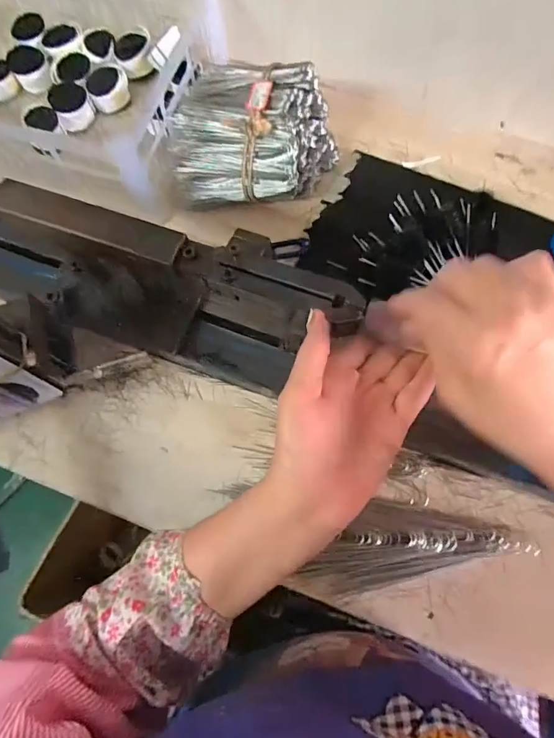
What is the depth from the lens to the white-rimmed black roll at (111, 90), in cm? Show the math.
Opposite edges: (108, 65), (108, 114)
Real size across the view ≈ 6.5 cm
Apparent size = 114 - 65 = 49 px
Focal length ≈ 430 px
Depth = focal length × real size / apparent size = 430 × 6.5 / 49 = 57.0 cm
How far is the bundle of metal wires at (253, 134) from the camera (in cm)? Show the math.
Opposite edges: (167, 148), (338, 147)
Real size across the view ≈ 20.2 cm
Apparent size = √((338 - 167)² + (148 - 147)²) = 171 px
Depth = focal length × real size / apparent size = 430 × 20.2 / 171 = 50.8 cm
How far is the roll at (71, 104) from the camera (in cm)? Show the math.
Opposite edges: (60, 82), (83, 131)
Real size across the view ≈ 7.1 cm
Apparent size = √((83 - 60)² + (131 - 82)²) = 54 px
Depth = focal length × real size / apparent size = 430 × 7.1 / 54 = 56.5 cm
